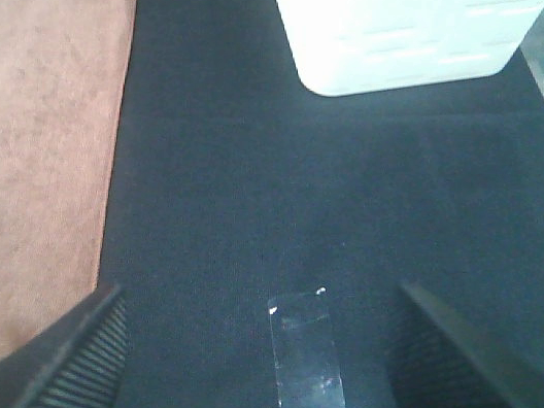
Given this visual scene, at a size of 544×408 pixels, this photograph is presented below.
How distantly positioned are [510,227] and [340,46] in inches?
8.11

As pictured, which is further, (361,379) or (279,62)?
(279,62)

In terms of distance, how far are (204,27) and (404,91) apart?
0.22 m

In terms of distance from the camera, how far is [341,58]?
1.487ft

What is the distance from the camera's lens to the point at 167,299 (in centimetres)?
39.5

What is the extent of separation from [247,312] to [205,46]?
0.29 metres

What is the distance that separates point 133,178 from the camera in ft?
1.47

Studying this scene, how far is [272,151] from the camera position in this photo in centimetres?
46.8

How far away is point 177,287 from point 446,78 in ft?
1.07

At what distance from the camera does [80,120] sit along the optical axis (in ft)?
1.57

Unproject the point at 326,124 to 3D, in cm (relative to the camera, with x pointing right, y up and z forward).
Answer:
(5.1, 7.6, 48.7)

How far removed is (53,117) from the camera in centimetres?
47.8

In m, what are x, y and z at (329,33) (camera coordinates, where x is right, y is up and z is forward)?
(0.047, 0.141, 0.424)

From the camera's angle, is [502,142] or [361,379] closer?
[361,379]

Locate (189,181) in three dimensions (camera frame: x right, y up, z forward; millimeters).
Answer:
(-73, 19, 449)

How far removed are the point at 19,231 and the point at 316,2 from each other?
11.81 inches

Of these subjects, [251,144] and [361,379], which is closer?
[361,379]

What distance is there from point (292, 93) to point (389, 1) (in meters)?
0.14

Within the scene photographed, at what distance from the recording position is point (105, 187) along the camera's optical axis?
0.44 metres

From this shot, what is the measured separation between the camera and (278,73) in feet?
1.70

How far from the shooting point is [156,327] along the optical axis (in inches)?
15.09
